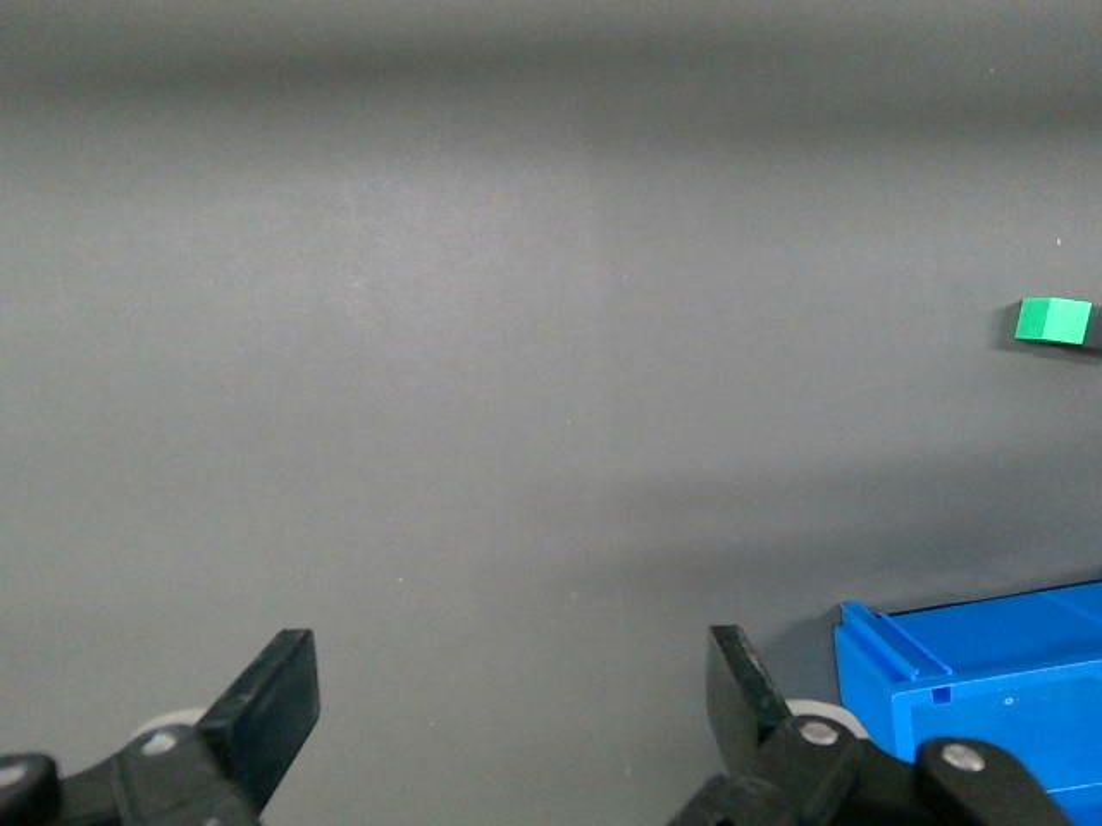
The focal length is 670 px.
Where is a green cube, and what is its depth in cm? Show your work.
Location: (1052, 320)
Edge pixels: (1050, 344), (1055, 298)
Apparent span = √((1055 - 1050)² + (344 - 298)²) = 46 px
Physical span ≈ 3.8 cm
Depth = focal length · physical span / apparent span = 670 · 3.8 / 46 = 55.3 cm
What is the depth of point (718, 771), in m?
0.639
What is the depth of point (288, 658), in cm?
13.7
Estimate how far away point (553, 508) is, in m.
0.604
